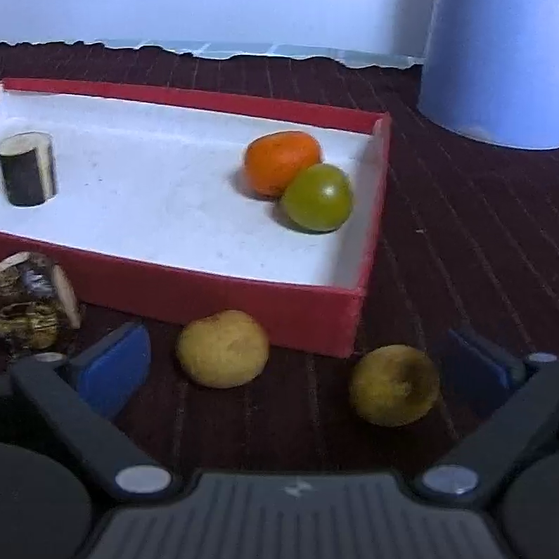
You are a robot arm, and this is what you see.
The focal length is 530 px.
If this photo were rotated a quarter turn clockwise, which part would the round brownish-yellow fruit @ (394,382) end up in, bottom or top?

Bottom.

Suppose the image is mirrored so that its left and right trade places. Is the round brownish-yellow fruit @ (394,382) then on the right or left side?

Left.

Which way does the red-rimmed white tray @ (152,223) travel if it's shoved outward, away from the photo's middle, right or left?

Left.

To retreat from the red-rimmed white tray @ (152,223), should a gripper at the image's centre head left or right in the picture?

Right.

